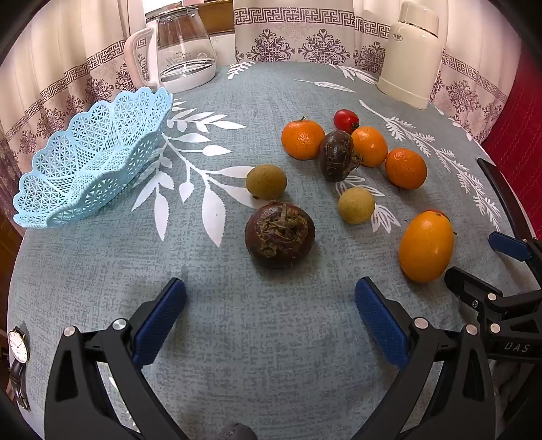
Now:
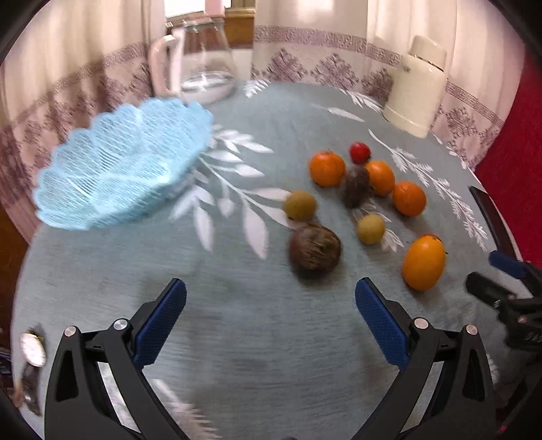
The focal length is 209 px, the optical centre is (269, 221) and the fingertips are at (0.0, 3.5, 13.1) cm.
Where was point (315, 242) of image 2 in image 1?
[274, 223]
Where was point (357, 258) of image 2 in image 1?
[339, 242]
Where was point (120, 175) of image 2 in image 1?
[93, 171]
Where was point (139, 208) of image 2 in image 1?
[97, 199]
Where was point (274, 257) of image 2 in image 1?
[232, 245]
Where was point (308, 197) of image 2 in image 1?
[276, 171]
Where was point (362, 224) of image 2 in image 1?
[343, 198]
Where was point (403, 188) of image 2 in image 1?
[397, 155]
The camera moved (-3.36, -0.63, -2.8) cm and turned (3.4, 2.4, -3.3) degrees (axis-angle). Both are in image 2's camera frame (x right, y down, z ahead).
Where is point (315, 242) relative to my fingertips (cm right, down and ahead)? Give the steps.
Match in image 1: (274, 223)
Lens distortion: small
Corrected for the turn = (274, 223) rotated by (-3.4, -2.4, 3.3) degrees = (265, 235)
Parallax in x = 265 - 315 = -50 px
Pixels from centre = 265 - 269 = -4 px
Depth = (focal length * move right - pixels from centre * move ahead) / parallax = (209 * (-3.36) - (-4) * (-2.8)) / (-50) = (-702.24 - 11.2) / (-50) = -713.44 / (-50) = 14.3 cm
Right of the camera = (x - centre x) * depth / focal length = (315 - 269) * 14.3 / 209 = 3.1 cm
Down from the camera = (y - centre y) * depth / focal length = (242 - 221) * 14.3 / 209 = 1.4 cm
Offset = (right, down, depth) - fingertips = (3.1, 1.4, 14.3) - (0.0, 3.5, 13.1) = (3.1, -2.1, 1.2) cm
Would closing now pinch that exact spot? no
